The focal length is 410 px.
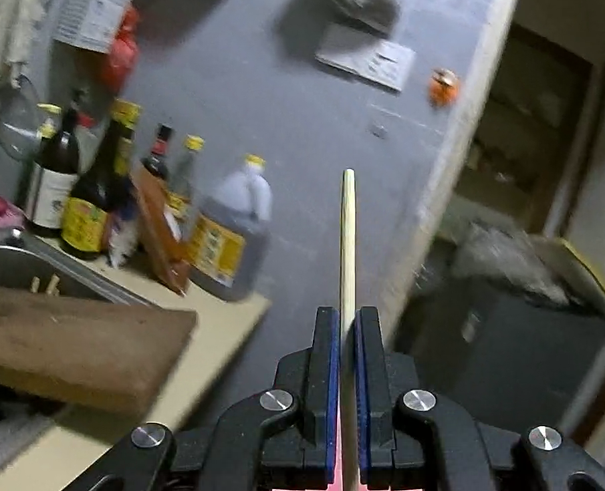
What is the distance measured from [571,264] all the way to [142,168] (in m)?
1.240

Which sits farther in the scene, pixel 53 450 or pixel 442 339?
pixel 442 339

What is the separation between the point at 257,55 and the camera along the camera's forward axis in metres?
0.743

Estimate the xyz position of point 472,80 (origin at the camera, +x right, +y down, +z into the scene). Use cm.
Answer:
(32.8, -32.0, 70.3)

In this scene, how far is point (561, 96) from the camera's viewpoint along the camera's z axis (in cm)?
178.4

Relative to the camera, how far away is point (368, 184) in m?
0.758

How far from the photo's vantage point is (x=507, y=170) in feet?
6.334

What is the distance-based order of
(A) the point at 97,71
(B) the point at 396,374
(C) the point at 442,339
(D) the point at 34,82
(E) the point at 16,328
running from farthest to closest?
(C) the point at 442,339 → (A) the point at 97,71 → (D) the point at 34,82 → (E) the point at 16,328 → (B) the point at 396,374

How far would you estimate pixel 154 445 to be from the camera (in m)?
0.065

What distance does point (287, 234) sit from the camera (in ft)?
2.598

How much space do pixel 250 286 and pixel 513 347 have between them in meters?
0.862

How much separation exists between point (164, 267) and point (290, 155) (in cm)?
31.2

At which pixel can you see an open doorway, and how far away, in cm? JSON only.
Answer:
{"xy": [593, 139], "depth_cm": 162.4}

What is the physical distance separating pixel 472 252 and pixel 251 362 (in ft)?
2.833

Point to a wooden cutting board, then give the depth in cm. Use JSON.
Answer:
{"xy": [45, 346], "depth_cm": 34.2}

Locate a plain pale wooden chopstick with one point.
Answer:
(347, 232)

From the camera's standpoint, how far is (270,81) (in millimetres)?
748

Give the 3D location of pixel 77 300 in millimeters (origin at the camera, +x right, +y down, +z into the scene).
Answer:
(-323, 83, 523)

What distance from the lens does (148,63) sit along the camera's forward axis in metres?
0.775

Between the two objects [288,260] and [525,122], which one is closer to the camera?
[288,260]
